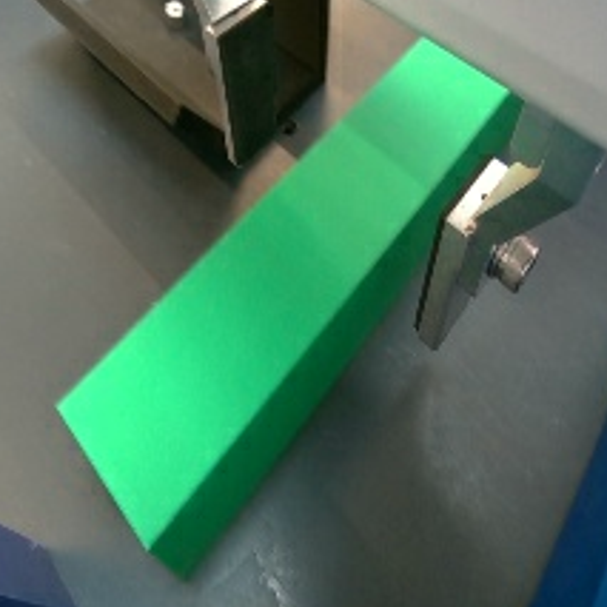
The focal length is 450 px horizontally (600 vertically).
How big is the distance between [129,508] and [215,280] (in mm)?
49

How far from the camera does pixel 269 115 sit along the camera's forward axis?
0.525ft

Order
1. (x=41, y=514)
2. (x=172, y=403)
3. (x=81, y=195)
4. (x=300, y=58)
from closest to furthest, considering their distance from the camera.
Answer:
(x=172, y=403) < (x=41, y=514) < (x=81, y=195) < (x=300, y=58)

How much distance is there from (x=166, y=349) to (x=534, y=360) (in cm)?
12.5

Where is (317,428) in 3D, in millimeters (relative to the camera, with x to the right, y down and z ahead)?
(5, 31, 146)

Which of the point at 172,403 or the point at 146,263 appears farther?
the point at 146,263

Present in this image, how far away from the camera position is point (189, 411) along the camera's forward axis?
109mm

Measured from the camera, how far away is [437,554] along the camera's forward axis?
0.425ft

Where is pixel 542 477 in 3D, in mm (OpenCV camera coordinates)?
(76, 42, 139)

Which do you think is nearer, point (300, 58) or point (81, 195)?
point (81, 195)

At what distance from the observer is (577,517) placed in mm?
125

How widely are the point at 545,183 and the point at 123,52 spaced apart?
0.148 meters

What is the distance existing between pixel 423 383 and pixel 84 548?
11.3 centimetres

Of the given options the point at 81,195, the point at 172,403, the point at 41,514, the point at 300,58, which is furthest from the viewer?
the point at 300,58

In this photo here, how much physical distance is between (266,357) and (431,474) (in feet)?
0.208

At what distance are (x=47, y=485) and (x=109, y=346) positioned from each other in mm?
39

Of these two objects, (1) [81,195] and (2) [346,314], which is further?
(1) [81,195]

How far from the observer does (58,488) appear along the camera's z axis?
13.7 cm

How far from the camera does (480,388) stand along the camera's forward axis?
0.497 feet

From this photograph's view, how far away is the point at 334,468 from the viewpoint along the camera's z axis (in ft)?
0.459

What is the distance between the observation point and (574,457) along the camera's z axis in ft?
0.464

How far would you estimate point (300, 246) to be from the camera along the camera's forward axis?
0.425 feet

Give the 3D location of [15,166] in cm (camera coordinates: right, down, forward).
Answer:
(-12.5, -4.5, 19.4)
